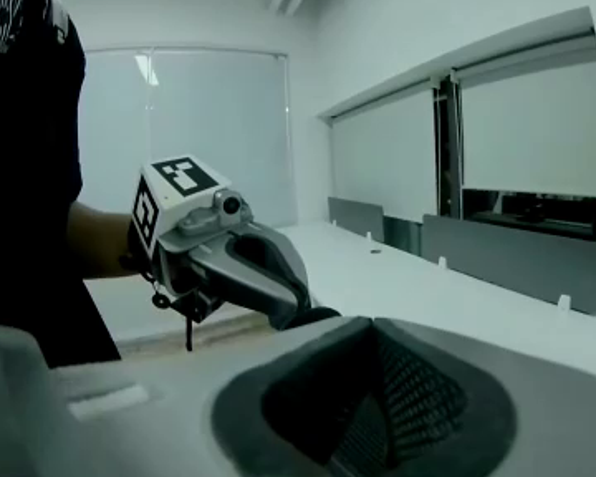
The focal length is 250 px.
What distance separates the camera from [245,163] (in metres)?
2.219

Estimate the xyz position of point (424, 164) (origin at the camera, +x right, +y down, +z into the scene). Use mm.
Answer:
(734, -426, 1286)

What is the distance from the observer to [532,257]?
62.8 cm

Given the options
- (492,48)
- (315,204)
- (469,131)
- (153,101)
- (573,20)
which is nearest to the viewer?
(573,20)

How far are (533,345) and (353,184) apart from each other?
1.795 metres

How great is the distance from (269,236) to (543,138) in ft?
3.786

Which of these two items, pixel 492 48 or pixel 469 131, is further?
pixel 469 131

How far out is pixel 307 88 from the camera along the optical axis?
2.167m

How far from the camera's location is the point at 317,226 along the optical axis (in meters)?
2.288

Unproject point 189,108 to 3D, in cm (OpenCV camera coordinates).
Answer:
(-97.4, -104.8, 196.6)

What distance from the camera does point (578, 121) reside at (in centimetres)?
48.5

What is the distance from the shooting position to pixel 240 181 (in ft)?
7.369

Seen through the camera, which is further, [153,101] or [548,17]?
[153,101]

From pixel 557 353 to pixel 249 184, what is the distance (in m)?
2.305

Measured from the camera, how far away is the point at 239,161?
2197 millimetres

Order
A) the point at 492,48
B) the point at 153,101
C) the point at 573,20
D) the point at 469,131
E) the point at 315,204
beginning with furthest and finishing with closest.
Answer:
the point at 315,204 → the point at 153,101 → the point at 469,131 → the point at 492,48 → the point at 573,20

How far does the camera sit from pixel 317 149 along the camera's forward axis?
2346 millimetres

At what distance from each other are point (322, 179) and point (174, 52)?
70.47 inches

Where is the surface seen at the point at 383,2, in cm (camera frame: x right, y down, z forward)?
(44.9, -149.9, 109.3)

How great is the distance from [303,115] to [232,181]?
910 mm

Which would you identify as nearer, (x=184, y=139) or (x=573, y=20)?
(x=573, y=20)

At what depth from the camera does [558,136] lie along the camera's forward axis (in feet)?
1.905

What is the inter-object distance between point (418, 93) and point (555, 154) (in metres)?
0.873
